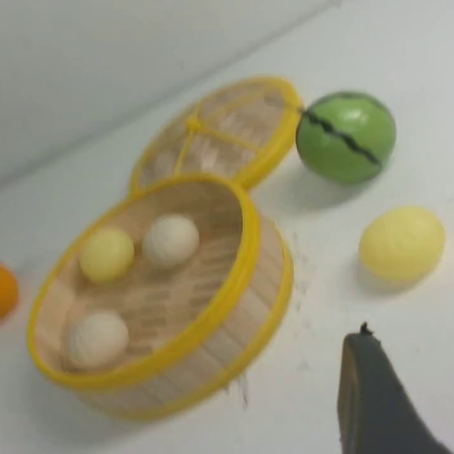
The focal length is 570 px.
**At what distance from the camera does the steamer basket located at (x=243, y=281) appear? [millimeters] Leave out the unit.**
373

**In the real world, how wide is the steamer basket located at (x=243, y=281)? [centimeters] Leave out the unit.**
18.3

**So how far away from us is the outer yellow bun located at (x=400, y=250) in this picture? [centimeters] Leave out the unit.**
34.4

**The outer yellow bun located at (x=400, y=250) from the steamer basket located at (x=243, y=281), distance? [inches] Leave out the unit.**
3.9

